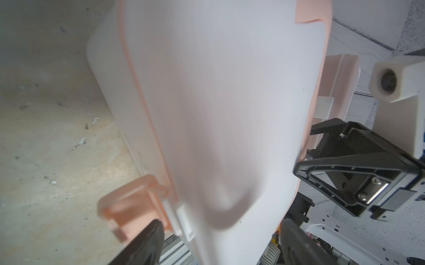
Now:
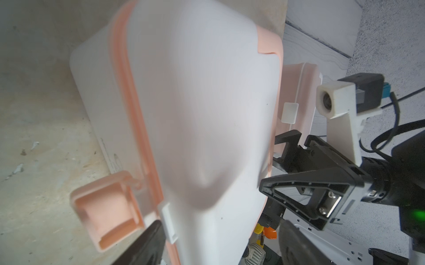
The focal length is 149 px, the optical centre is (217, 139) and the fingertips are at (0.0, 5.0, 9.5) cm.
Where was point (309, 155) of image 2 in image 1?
[349, 143]
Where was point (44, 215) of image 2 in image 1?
[98, 186]
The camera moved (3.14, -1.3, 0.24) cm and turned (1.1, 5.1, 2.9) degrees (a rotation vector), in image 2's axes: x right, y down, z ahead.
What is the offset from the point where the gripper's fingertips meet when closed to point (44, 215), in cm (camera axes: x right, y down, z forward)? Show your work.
Same point in image 1: (98, 186)
Lens distortion: small
Corrected for the turn = (98, 186) rotated by (-1.1, -5.1, -2.9) degrees = (77, 200)
Shift in x = 77 - 44 = 33 px
Pixels from centre = 77 - 217 = -140 px
Depth = (focal length * move right - pixels from centre * move ahead) / shift = (149 * 3.14 - (-140) * 0.24) / 33 = (467.86 - (-33.6)) / 33 = 501.46 / 33 = 15.2 cm
Right of the camera ~ -17.8 cm
Down from the camera ~ 7.2 cm
From the fingertips = (right, down, depth) - fingertips = (-17.8, 7.2, 15.2) - (0.0, 5.0, 9.5) = (-17.8, 2.2, 5.7) cm
Would the fingertips close on that exact spot? no
